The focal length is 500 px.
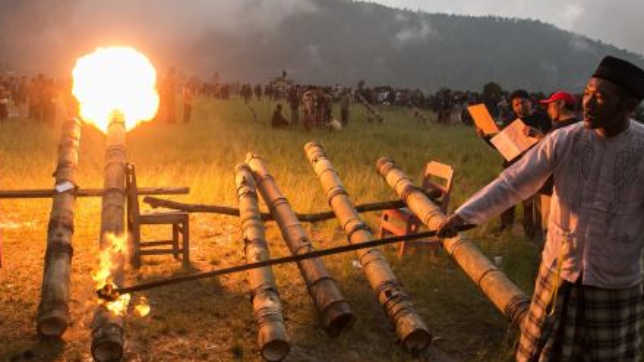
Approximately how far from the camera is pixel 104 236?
5594mm

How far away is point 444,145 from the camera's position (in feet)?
68.2

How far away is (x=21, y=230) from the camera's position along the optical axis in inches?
307

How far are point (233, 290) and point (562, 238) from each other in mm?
3949

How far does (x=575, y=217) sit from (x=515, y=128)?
394 centimetres

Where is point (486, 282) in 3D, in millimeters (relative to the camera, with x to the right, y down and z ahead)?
(1800, 1119, 5777)

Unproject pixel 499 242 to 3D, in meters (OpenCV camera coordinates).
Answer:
(2.94, 1.03, 8.76)

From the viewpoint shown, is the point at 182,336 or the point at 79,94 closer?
the point at 182,336

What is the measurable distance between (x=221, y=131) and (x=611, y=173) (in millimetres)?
18308

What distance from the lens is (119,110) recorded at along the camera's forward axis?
8.19 metres

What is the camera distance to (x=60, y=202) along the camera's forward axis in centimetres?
602

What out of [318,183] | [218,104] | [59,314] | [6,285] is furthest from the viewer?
[218,104]

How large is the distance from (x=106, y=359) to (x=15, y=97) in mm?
27160

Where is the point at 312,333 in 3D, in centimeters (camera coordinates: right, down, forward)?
(-12, 167, 547)

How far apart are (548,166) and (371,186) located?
7.99 metres

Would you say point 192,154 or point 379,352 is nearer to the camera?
point 379,352

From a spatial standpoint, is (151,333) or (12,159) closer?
(151,333)

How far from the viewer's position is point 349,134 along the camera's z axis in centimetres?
2323

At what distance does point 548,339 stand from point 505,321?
7.96 ft

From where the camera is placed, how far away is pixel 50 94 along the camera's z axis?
20892 millimetres

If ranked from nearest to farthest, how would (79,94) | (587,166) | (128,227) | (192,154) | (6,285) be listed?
(587,166)
(6,285)
(128,227)
(79,94)
(192,154)

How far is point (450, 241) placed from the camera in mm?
6689

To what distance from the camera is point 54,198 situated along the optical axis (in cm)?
615
